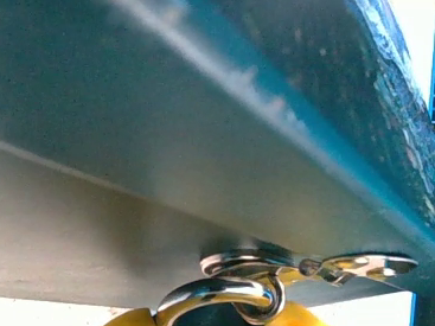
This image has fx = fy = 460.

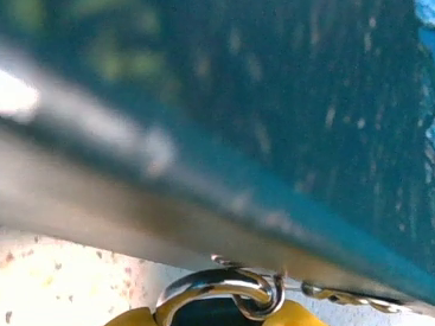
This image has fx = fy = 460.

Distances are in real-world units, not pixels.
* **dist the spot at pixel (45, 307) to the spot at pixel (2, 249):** 2cm
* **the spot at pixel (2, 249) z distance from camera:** 11cm
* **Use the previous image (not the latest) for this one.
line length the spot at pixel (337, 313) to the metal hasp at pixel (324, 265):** 31cm
